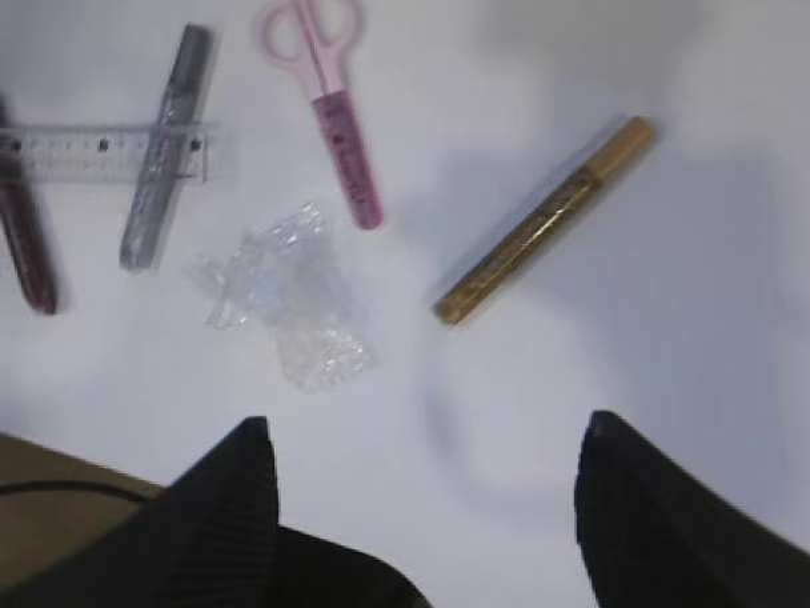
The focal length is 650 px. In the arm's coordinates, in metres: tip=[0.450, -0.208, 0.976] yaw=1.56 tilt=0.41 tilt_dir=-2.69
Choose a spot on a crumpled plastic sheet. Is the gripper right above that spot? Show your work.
Crumpled plastic sheet: at (287, 307)
Going straight down, the gripper lands at: (492, 321)
Gap right in the picture: about -0.102 m
Gap up in the picture: about 0.006 m
Picture right, in the arm's axes = (cos(yaw), sin(yaw)) = (cos(1.56), sin(1.56)) = (0.011, 1.000)
Picture up, in the arm's axes = (-sin(yaw), cos(yaw)) = (-1.000, 0.011)
Move = gap right * picture right + gap up * picture up = -0.102 * (0.011, 1.000) + 0.006 * (-1.000, 0.011) = (-0.007, -0.102) m
New position = tip + move = (0.450, -0.208) + (-0.007, -0.102) = (0.443, -0.310) m
Length of the move = sqrt((-0.007)^2 + (-0.102)^2) = 0.102 m
Lined up (within 0.02 m)? 0.102 >= 0.02, so no
